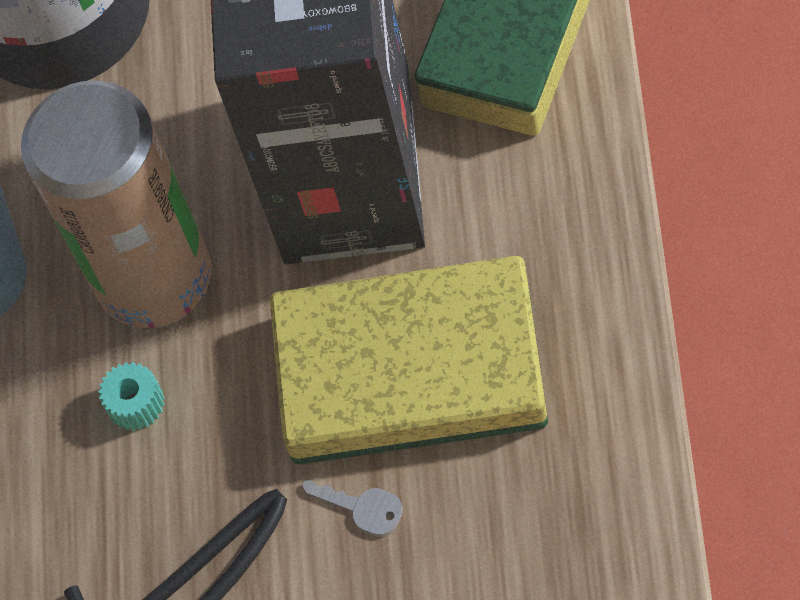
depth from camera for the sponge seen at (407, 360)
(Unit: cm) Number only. 107.3
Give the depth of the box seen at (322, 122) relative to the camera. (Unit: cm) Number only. 101.4
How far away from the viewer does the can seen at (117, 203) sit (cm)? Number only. 101.3
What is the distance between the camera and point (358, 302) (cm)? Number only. 108.7
